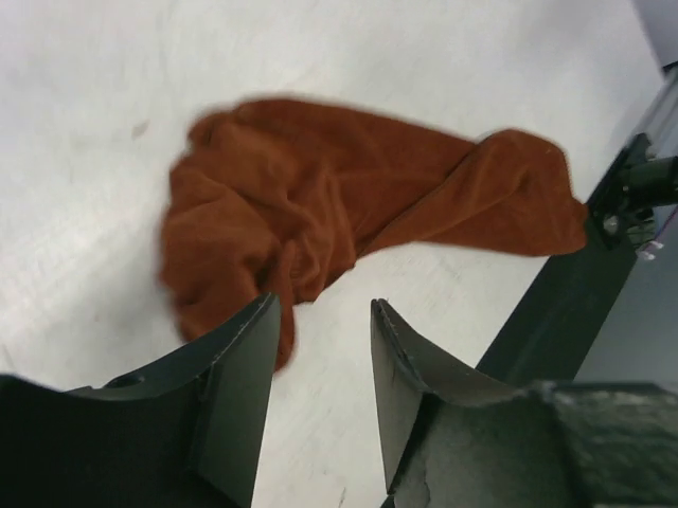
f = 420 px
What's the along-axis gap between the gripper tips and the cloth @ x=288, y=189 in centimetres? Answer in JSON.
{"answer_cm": 14.3}

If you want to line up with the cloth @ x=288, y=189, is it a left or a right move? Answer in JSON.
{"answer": "left"}

